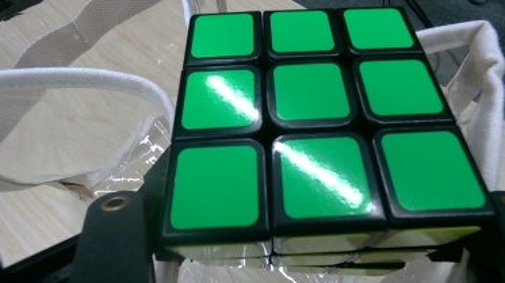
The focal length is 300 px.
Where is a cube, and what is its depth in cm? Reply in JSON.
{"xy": [328, 220], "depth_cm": 5.8}
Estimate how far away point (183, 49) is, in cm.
37.6
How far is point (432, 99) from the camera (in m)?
0.07
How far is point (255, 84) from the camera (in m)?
0.08
